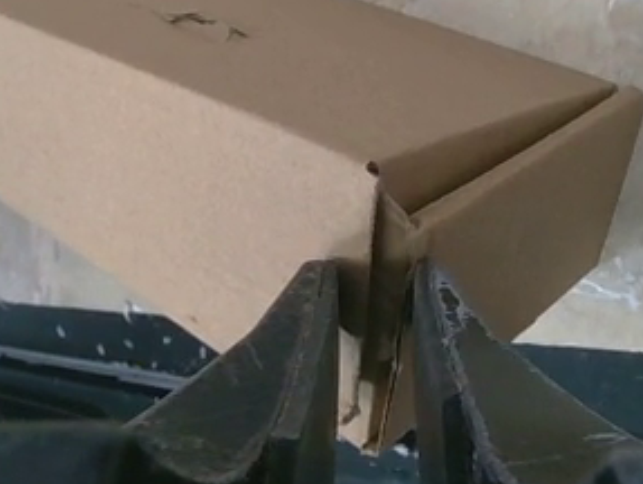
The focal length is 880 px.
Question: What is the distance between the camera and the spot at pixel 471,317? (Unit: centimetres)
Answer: About 11.5 centimetres.

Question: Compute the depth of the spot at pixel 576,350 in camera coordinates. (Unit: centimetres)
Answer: About 24.2 centimetres.

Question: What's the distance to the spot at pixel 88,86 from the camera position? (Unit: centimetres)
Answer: About 18.2 centimetres.

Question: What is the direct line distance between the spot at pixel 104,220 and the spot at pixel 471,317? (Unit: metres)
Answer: About 0.104 metres.

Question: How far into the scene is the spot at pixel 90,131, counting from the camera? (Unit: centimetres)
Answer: About 18.7 centimetres.

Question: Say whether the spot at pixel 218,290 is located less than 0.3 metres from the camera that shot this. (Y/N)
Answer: Y.

